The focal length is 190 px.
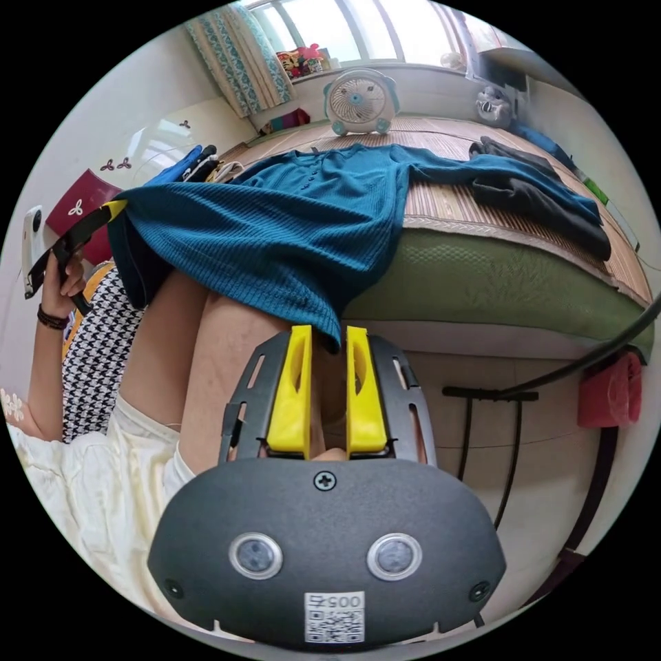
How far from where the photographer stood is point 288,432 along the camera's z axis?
0.062 m

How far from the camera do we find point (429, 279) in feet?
0.763

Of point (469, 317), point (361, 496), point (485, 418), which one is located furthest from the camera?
point (485, 418)

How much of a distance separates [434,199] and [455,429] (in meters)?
0.575

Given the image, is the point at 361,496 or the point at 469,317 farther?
the point at 469,317

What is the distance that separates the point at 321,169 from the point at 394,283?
0.313 m

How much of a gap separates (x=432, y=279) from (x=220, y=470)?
273 millimetres

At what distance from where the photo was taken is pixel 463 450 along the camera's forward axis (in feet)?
1.401

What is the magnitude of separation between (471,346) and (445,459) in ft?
1.095

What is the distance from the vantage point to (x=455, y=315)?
0.258 metres

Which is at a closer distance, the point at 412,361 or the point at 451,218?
the point at 451,218

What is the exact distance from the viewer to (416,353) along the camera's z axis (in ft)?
1.893

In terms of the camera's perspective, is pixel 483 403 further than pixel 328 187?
Yes

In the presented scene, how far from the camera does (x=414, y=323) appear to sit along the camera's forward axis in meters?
0.332

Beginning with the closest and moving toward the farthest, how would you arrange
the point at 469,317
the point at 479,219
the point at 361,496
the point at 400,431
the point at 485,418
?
the point at 361,496, the point at 400,431, the point at 479,219, the point at 469,317, the point at 485,418

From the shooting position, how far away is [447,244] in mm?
204

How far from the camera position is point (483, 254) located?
0.188 metres

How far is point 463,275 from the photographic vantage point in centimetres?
21.0

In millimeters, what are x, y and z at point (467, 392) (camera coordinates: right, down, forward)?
(405, 177, 485)

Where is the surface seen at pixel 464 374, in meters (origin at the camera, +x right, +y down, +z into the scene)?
(0.408, 0.127, 0.511)

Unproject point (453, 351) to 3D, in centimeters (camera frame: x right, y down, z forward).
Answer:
(36.1, 5.3, 51.4)

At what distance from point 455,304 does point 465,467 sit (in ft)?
1.661

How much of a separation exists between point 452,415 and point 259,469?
60.8cm
